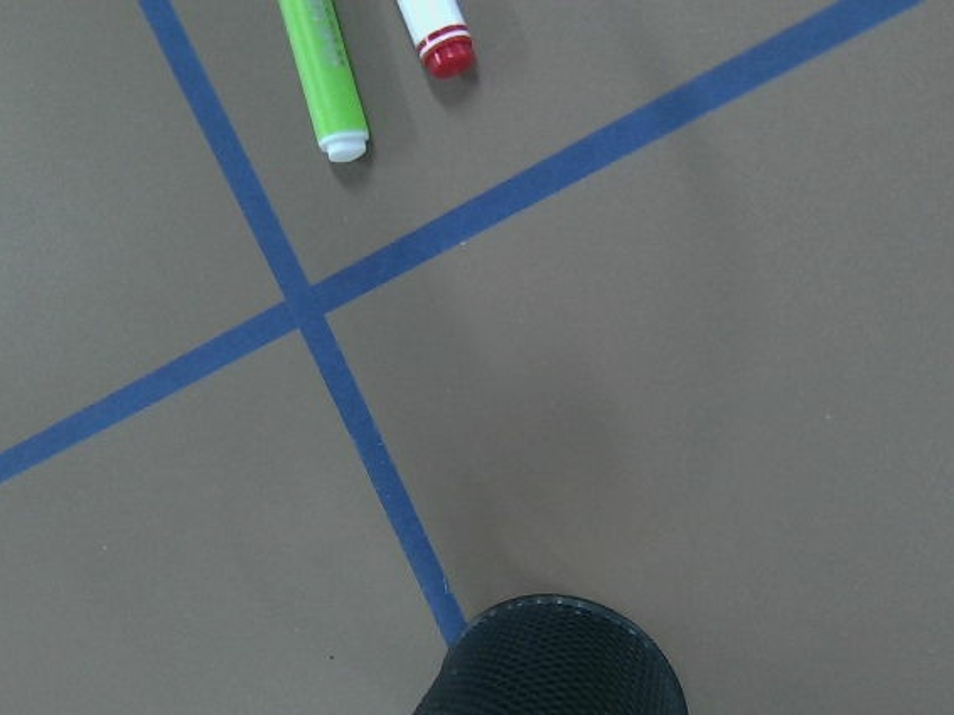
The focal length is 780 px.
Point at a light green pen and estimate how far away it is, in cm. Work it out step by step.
Location: (312, 24)
Edges: (303, 84), (350, 71)
Apparent span = √((350 − 303)² + (84 − 71)²) = 49 px
True span ≈ 1.4 cm
Depth = focal length × true span / apparent span = 780 × 1.4 / 49 = 22.3 cm
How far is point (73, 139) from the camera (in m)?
0.27
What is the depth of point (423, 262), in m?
0.24
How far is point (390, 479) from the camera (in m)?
0.26
